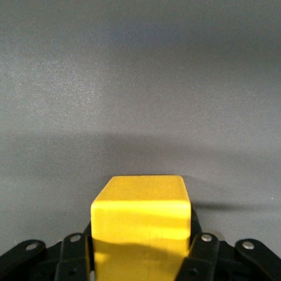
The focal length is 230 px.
Estimate depth: the cube at <141, 219>. (Unit: centimeters) Answer: 10.9
Can you tell me which is farther away, point <58, 211> or point <123, 269>? Answer: point <58, 211>
Please verify whether the lens is less than 40 centimetres from point <77, 226>. Write 1 for yes and 0 for no. Answer: 1
I'd like to know which is nearer the camera: point <116, 186> or point <32, 73>. Answer: point <116, 186>
